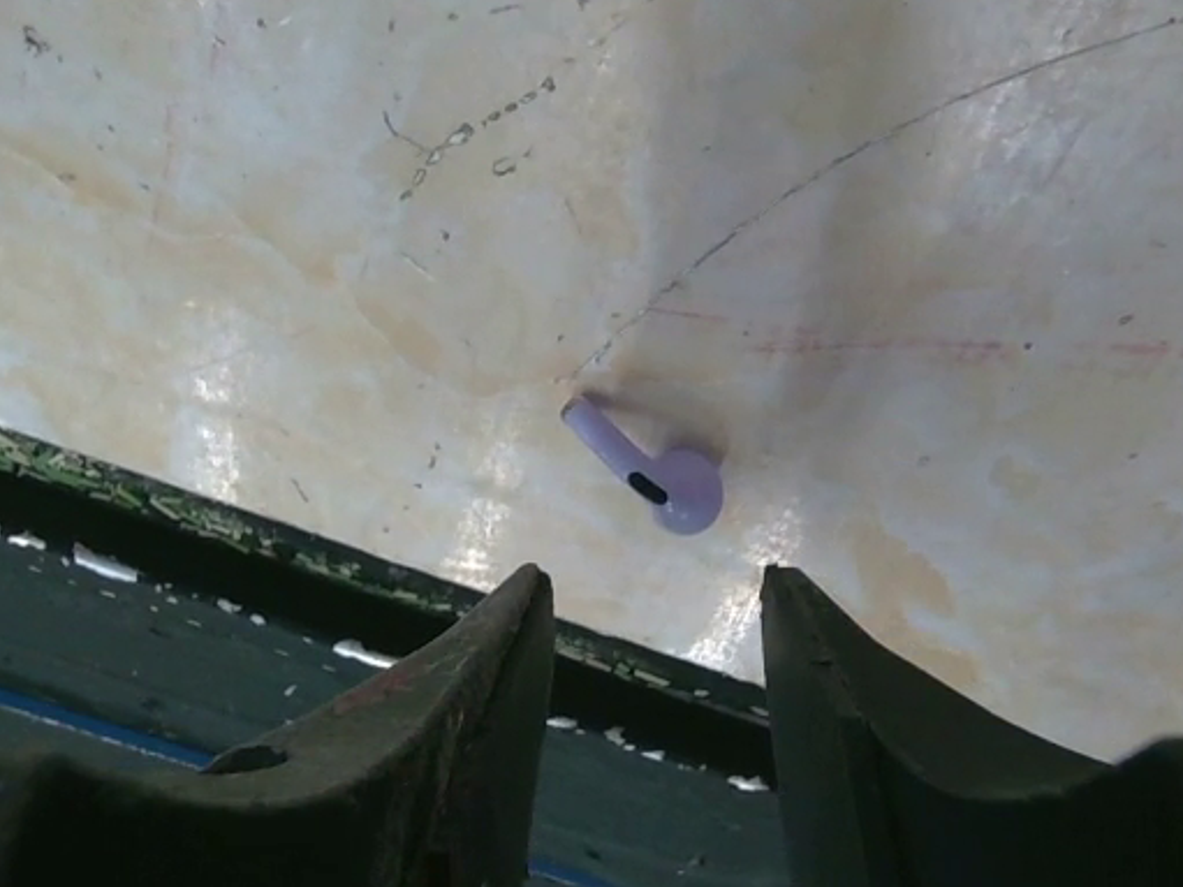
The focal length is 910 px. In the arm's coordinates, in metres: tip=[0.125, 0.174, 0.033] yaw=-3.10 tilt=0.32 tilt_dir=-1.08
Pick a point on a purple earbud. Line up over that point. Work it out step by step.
Purple earbud: at (677, 482)
Going straight down, the gripper lands at: (677, 512)
Gap right in the picture ≈ 0.000 m
Gap up in the picture ≈ 0.005 m
Picture right, in the arm's axes = (cos(yaw), sin(yaw)) = (cos(-3.10), sin(-3.10)) = (-0.999, -0.042)
Picture up, in the arm's axes = (-sin(yaw), cos(yaw)) = (0.042, -0.999)
Move = gap right · picture right + gap up · picture up = 0.000 · (-0.999, -0.042) + 0.005 · (0.042, -0.999) = (0.000, -0.005) m
New position = tip + move = (0.125, 0.174) + (0.000, -0.005) = (0.125, 0.169) m
Length of the move = √(0.000² + (-0.005)²) = 0.005 m
Lined up before moving (within 0.02 m)? 0.005 < 0.02, so yes
